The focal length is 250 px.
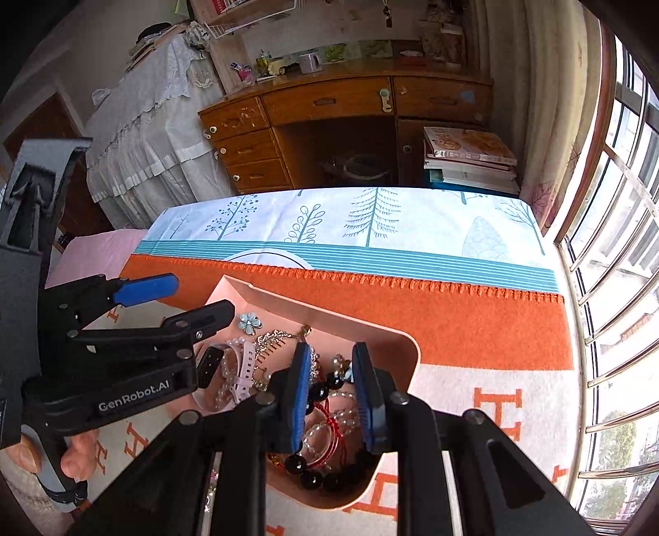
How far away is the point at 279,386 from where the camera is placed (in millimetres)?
90

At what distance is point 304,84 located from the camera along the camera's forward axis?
0.676 metres

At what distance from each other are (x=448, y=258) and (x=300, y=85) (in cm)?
84.0

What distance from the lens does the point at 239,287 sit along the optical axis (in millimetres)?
218

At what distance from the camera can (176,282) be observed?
17.7 centimetres

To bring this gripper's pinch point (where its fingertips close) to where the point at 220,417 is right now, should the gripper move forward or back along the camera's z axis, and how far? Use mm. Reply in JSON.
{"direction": "back", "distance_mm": 57}

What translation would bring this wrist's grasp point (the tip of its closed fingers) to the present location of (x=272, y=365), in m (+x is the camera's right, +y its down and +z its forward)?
(-0.050, 0.033, 0.073)

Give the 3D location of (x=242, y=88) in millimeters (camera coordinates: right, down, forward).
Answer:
(-426, -946, 889)

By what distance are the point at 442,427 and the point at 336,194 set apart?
31.0cm

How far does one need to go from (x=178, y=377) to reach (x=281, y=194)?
31.5 cm

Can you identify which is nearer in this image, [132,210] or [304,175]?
[304,175]

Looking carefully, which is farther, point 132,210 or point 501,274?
point 132,210

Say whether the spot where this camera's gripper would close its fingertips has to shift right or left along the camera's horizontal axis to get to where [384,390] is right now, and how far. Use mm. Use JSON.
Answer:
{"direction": "right", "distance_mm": 18}

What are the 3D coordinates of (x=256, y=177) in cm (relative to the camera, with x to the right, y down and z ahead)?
(-35.8, -51.5, 111.2)

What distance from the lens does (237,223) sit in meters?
0.337

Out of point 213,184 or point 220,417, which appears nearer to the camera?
point 220,417

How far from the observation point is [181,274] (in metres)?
0.303

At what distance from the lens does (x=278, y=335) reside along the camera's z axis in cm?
21.8

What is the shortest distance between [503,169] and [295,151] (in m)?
0.874

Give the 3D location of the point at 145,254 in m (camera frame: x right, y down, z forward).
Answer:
(-0.331, -0.053, 0.360)

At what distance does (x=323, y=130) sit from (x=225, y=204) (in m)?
0.960

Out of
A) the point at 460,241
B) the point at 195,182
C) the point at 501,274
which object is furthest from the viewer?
the point at 195,182

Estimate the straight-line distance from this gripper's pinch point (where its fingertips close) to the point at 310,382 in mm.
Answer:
64

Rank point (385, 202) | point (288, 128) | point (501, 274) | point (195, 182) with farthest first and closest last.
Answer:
point (195, 182) > point (288, 128) > point (385, 202) > point (501, 274)

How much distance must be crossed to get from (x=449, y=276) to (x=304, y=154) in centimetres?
109.1

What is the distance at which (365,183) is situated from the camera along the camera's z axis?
1062mm

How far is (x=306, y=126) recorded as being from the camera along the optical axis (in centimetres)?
101.2
